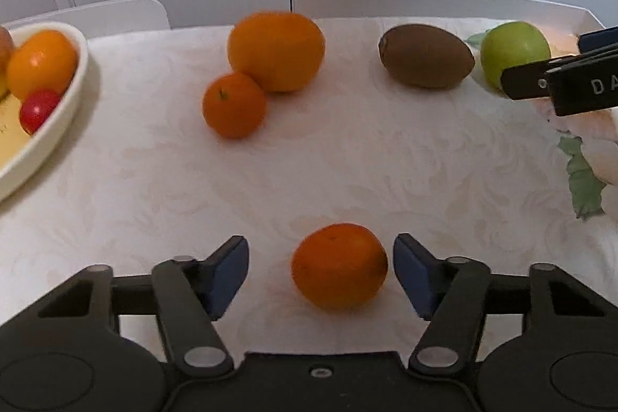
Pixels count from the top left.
Width-wise, the small orange comes in at 38 mm.
From the look of it, the cream bowl is 207 mm from the camera.
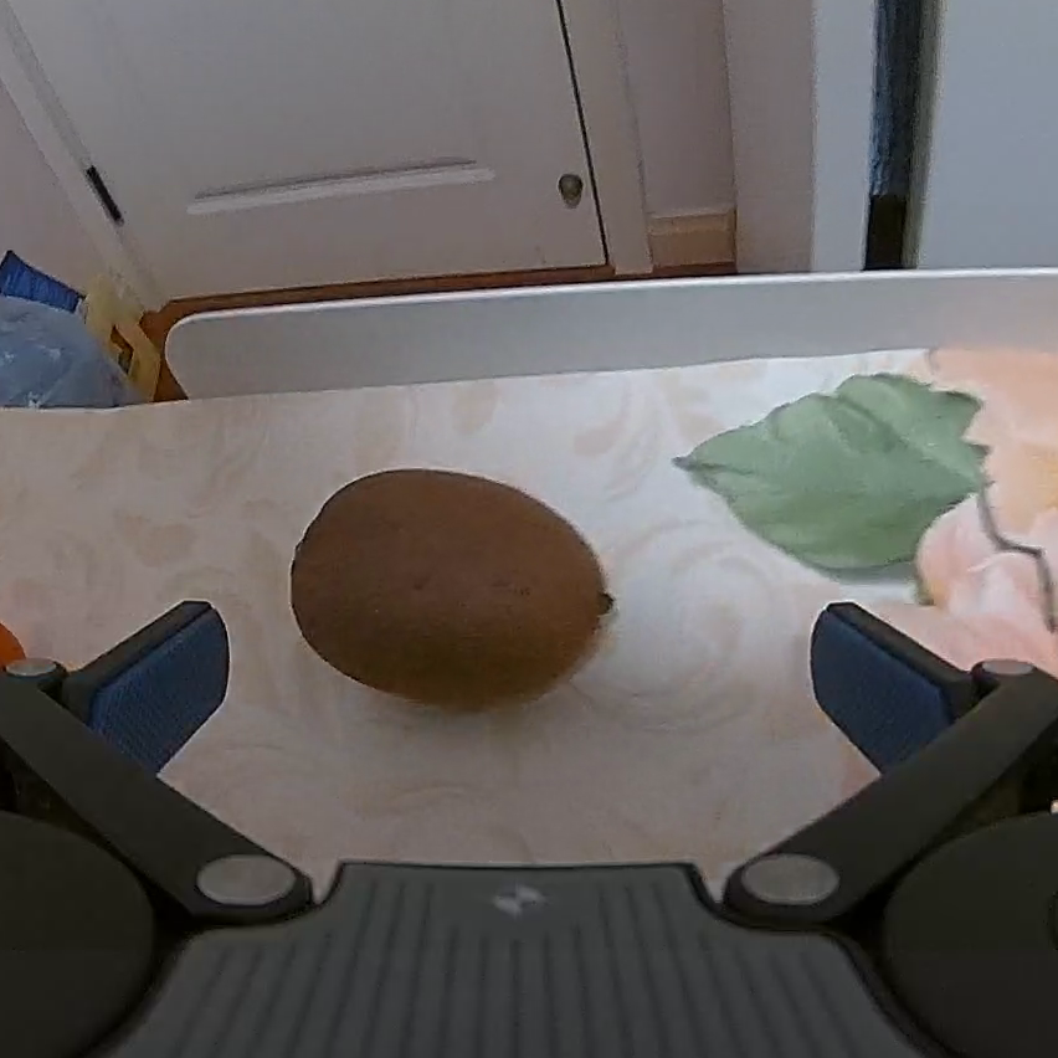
Width-wise, the brown kiwi comes in at 64 mm.
From the look of it, the brown kiwi is 171 mm from the camera.
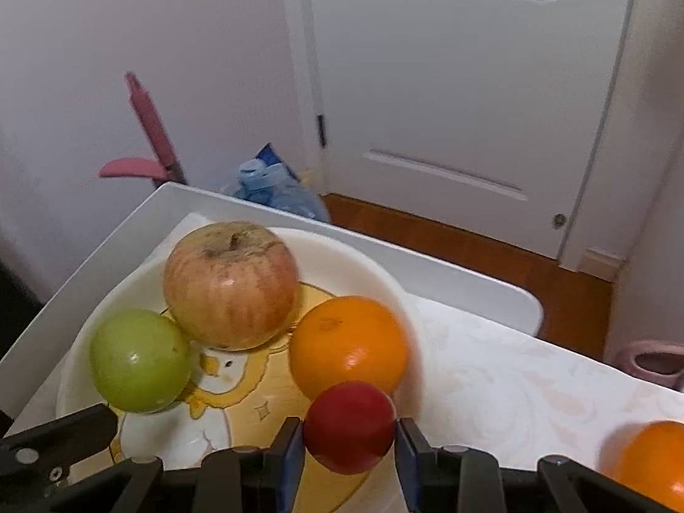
Width-wise, the small red fruit comes in at 27 mm.
From the look of it, the small red fruit is 133 mm from the camera.
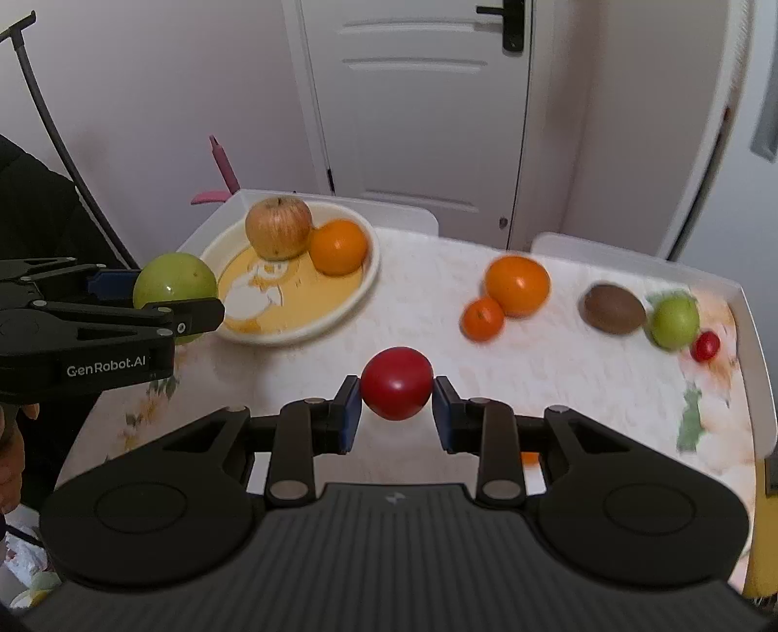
From the look of it, the table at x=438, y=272 is 365 mm from the camera.
